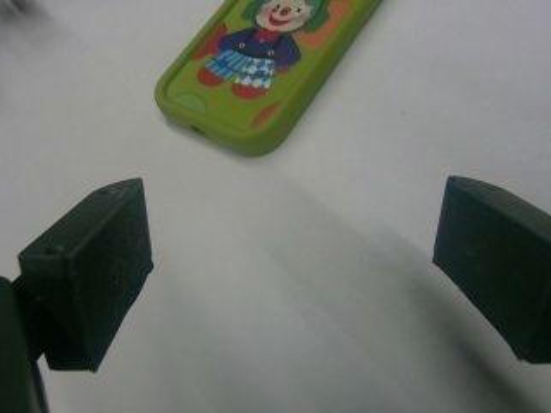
Input: Going by depth from the camera, is the point at 329,102 the nearer one relative to the point at 467,302? Return JSON.
Output: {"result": false}
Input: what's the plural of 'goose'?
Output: geese
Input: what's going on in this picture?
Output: a green case with a cartoon clown on it is lying on a white surface, with two dark gripper fingers in front of it.
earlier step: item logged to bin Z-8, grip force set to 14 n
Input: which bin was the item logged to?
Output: it was logged to bin Z-8.
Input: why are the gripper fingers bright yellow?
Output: they're not yellow, they're a dark, almost black color.
Input: Estimate the camera's range to the case near 264,64. [centimetres] Return JSON.
Output: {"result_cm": 17.2}
Input: So how far is the point at 210,176 from the case near 264,64? [centimetres] Return JSON.
Output: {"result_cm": 5.7}
Input: Work out how much farther the point at 42,131 lies from the camera than the point at 210,176 does. [centimetres] Return JSON.
Output: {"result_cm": 5.6}
